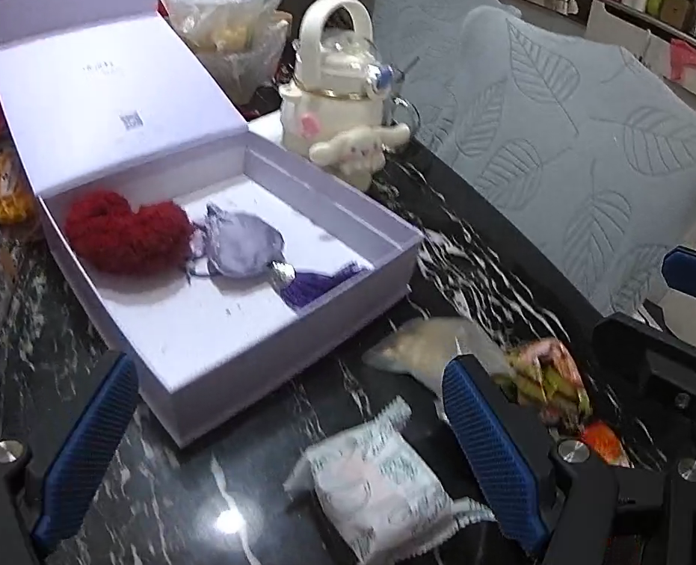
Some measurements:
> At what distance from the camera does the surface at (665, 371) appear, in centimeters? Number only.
10.6
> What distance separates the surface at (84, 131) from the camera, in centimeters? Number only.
34.1
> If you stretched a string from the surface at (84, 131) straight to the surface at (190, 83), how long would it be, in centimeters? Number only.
13.1
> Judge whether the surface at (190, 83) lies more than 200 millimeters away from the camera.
yes
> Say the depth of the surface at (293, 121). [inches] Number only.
15.3
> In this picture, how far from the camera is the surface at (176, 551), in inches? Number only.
7.9
